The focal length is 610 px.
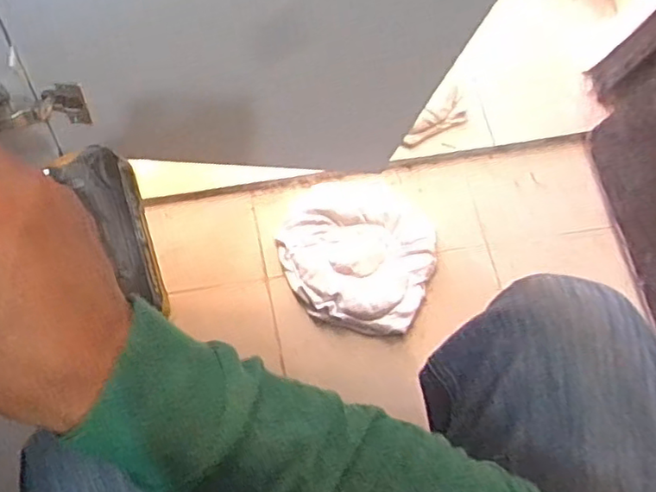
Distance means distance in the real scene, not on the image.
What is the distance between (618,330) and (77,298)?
0.389 m

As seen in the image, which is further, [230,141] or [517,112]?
[517,112]

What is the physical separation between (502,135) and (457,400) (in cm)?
67.3

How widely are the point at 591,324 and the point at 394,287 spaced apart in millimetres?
336

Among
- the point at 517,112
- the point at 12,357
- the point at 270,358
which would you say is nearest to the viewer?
the point at 12,357

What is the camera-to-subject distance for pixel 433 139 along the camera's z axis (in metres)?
0.879

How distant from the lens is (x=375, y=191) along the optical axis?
82.1 centimetres

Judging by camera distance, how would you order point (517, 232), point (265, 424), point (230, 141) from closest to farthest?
1. point (265, 424)
2. point (230, 141)
3. point (517, 232)

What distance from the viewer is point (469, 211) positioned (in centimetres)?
84.3

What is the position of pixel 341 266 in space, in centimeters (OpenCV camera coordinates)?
(1.4, 2.6, 77.6)

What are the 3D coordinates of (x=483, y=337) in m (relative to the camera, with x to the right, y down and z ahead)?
(0.118, 0.071, 0.497)

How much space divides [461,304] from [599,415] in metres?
0.355

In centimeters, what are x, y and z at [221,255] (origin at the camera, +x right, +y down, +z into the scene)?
(-14.1, 1.4, 78.9)

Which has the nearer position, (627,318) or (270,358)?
(627,318)

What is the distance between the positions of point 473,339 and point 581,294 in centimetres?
8.3

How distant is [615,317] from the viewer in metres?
0.471

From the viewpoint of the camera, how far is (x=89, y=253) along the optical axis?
23.4cm

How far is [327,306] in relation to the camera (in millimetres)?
758

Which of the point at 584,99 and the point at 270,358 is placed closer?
the point at 270,358

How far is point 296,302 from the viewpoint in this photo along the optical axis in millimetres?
767

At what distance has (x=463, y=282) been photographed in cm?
81.0

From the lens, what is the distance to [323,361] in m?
0.766

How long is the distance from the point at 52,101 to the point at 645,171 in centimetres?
68.7
